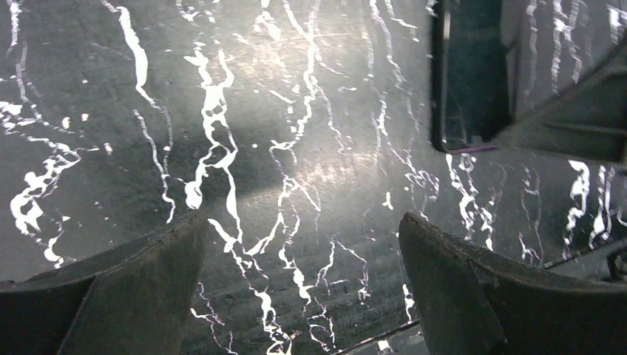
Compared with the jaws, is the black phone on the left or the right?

Right.

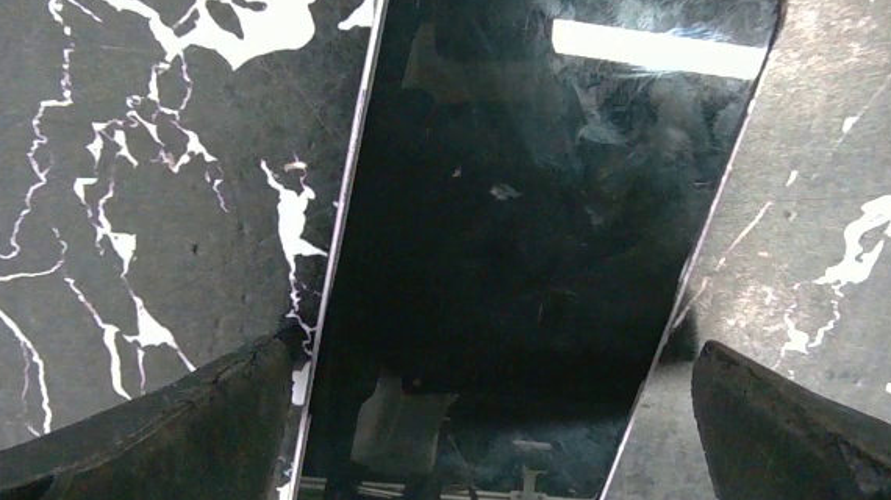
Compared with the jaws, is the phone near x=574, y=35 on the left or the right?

Right.

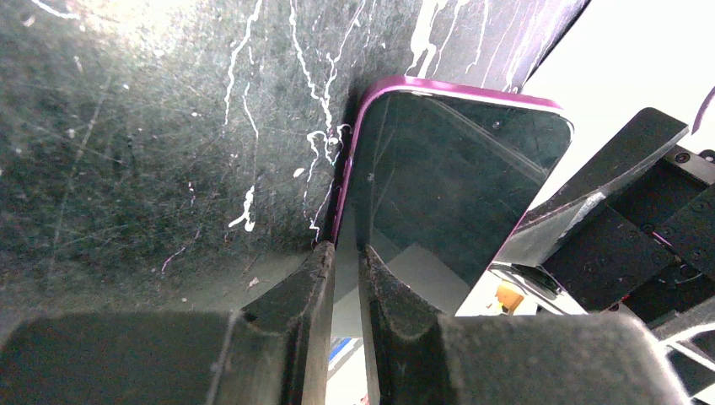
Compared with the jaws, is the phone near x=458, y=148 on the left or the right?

Right.

